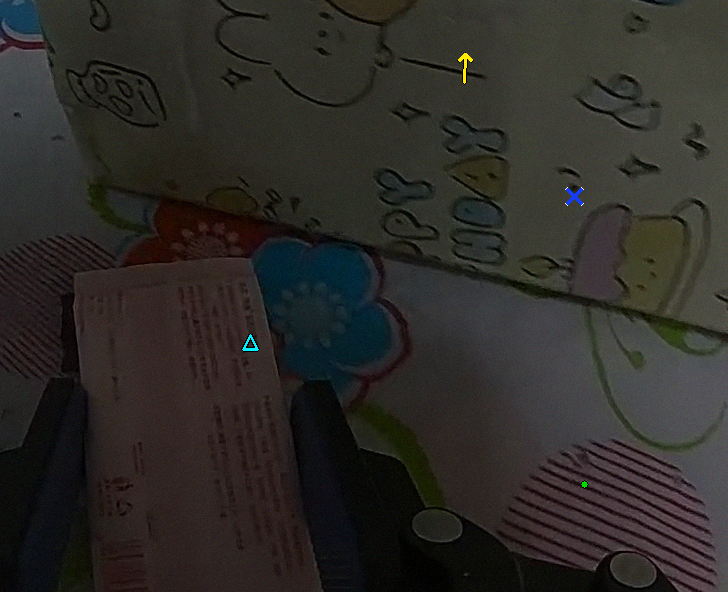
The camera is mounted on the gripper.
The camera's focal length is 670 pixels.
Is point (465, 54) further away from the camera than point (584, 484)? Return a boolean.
False
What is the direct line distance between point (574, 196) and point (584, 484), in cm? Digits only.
6.0
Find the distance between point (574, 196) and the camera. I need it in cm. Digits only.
12.2
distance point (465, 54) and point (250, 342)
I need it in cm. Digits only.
6.7
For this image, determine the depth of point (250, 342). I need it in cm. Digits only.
12.8
